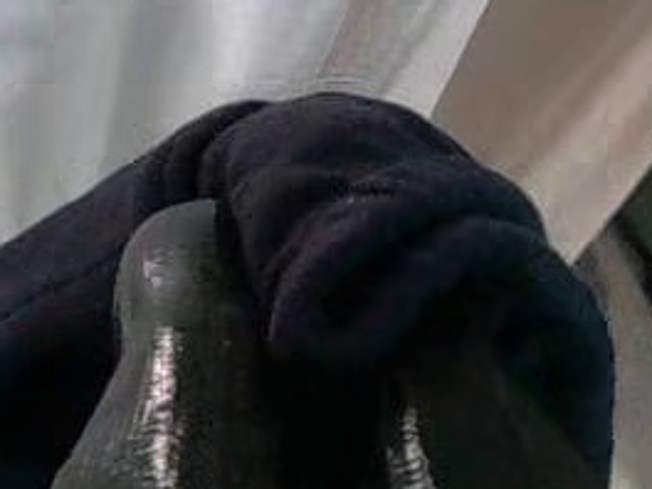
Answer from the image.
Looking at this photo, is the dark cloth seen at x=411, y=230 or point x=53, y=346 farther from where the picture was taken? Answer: point x=53, y=346
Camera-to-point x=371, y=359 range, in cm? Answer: ~6.6 cm
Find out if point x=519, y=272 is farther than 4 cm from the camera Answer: yes
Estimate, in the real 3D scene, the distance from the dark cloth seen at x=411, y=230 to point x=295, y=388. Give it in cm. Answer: ~1.3 cm
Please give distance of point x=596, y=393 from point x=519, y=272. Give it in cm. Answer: ~1.4 cm
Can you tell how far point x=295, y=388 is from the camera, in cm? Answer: ~6.8 cm
